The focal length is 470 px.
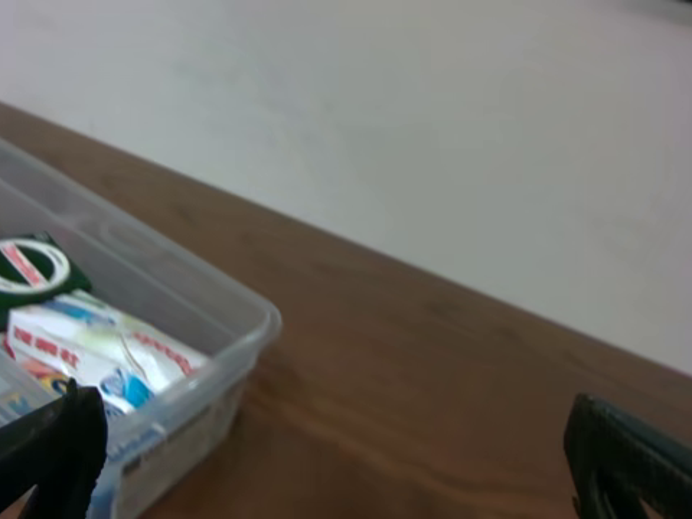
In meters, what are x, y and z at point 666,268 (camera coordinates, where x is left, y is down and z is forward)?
(-0.381, 0.011, 0.561)

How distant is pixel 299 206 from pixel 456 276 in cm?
23.6

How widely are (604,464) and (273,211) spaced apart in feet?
2.00

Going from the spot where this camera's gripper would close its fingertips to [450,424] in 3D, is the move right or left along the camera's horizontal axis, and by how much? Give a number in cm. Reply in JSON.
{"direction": "right", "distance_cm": 8.9}

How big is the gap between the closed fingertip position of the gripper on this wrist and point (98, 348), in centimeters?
21.7

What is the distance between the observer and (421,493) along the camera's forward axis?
318mm

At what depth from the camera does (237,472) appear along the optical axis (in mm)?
291

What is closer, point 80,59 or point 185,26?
point 185,26

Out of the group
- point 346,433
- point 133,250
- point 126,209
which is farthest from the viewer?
point 126,209

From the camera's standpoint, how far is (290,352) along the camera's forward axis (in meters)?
0.41

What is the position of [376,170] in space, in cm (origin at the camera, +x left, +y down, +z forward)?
(-4.0, -11.5, 61.0)

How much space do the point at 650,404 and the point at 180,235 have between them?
550 mm

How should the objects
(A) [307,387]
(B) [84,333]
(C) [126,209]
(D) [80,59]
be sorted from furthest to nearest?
1. (D) [80,59]
2. (C) [126,209]
3. (A) [307,387]
4. (B) [84,333]

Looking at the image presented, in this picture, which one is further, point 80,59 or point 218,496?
point 80,59

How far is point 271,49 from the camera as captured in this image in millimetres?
590

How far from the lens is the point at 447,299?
588mm

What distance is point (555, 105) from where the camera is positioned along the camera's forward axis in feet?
1.74

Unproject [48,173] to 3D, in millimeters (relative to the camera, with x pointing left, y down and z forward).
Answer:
(229, -66, 351)

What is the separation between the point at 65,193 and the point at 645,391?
2.007ft

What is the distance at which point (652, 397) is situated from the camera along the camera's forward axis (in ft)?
1.72

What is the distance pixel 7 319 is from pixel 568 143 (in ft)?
1.83

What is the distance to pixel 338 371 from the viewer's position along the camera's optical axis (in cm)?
40.6

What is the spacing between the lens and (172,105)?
654 millimetres

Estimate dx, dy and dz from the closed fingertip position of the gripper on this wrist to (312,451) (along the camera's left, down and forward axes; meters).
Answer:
(0.021, 0.098, 0.227)

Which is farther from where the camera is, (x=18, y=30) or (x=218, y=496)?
(x=18, y=30)

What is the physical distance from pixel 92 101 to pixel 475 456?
695mm

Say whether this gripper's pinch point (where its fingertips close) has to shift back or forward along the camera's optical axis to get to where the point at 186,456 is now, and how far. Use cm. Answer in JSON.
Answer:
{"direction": "forward", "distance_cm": 16.9}
